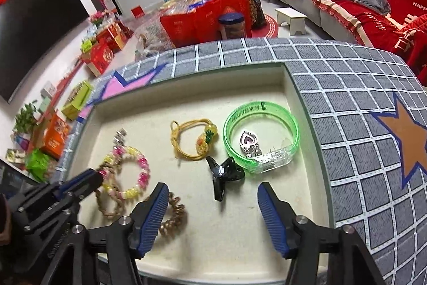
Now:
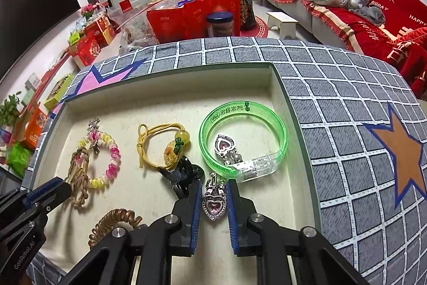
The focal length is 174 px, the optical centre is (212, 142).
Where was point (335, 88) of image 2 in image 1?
[342, 80]
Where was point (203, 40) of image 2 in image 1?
[219, 42]
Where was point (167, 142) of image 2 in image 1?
[198, 135]
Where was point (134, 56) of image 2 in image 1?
[156, 61]
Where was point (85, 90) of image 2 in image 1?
[110, 94]
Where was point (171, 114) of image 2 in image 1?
[199, 111]
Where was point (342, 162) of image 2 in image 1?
[350, 146]
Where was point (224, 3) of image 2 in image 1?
[234, 4]
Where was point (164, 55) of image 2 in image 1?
[184, 58]
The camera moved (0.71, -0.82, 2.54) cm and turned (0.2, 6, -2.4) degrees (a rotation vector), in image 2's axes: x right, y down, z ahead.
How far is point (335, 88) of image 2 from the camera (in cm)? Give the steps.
In image 1: (342, 80)
Lens distortion: too large to triangulate
Depth ~ 17.9 cm
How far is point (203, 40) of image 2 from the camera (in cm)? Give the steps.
In image 1: (219, 42)
Lens distortion: too large to triangulate
Depth ~ 25.7 cm
